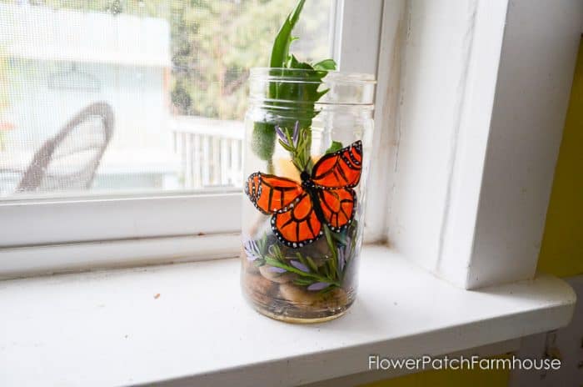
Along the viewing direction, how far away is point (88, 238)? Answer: The camera is separated from point (88, 238) by 19.6 inches.
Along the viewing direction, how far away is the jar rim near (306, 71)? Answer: The camera is separated from the jar rim near (306, 71) by 16.1 inches.
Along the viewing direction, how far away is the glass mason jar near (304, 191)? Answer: The camera is separated from the glass mason jar near (304, 191) by 16.3 inches.
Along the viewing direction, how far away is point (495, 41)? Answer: The camera is separated from point (495, 41) by 17.6 inches.
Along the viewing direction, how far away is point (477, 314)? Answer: The camera is separated from point (477, 314) by 18.1 inches.
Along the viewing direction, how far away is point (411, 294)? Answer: The camera is separated from point (411, 294) by 19.1 inches.
